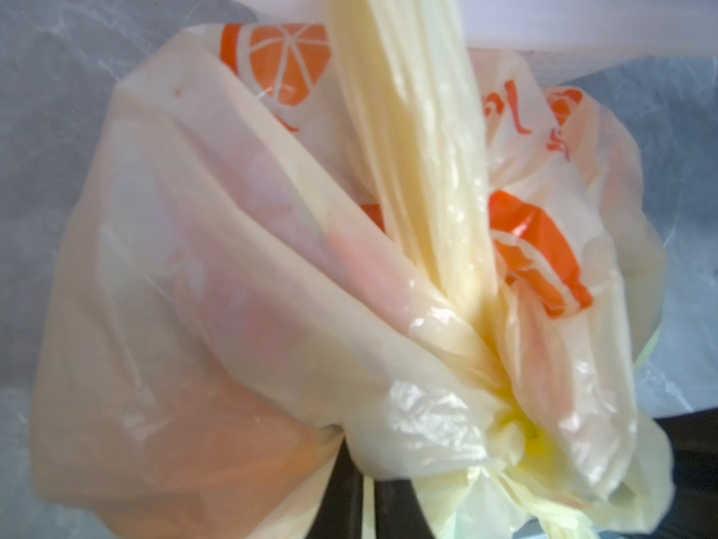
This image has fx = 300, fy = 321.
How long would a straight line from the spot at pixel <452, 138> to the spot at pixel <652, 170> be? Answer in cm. roughly 29.0 cm
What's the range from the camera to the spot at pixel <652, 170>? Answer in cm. It's 23.7 cm away.
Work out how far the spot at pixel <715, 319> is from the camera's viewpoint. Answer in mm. About 252 mm.
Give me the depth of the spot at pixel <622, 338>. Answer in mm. Depth: 65 mm.
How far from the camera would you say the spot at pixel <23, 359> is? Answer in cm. Looks like 15.0 cm.
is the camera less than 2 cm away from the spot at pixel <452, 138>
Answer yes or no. no
